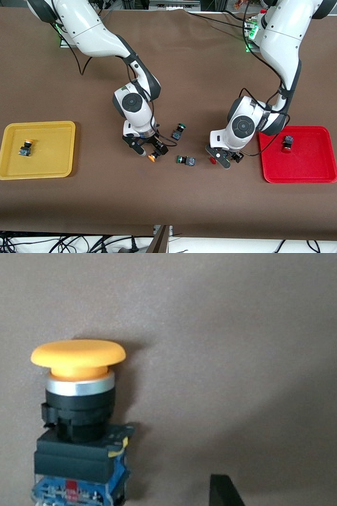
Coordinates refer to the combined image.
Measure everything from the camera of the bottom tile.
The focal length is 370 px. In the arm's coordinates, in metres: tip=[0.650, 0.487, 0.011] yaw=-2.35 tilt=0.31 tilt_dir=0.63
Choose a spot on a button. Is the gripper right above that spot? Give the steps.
Button: pixel (78, 422)
Spot straight below the gripper: (105, 482)
Gap right in the image ≈ -0.005 m
Gap up in the image ≈ 0.030 m
Image right, in the arm's axes = (cos(yaw), sin(yaw)) = (cos(-2.35), sin(-2.35)) = (-0.703, -0.711)
Image up, in the arm's axes = (-sin(yaw), cos(yaw)) = (0.711, -0.703)
Move = gap right · image right + gap up · image up = -0.005 · (-0.703, -0.711) + 0.030 · (0.711, -0.703) = (0.025, -0.018) m
New position = tip + move = (0.650, 0.487) + (0.025, -0.018) = (0.675, 0.469) m
Distance to move = √(0.025² + (-0.018)²) = 0.031 m
Lined up (within 0.02 m)? 0.031 ≥ 0.02, so no
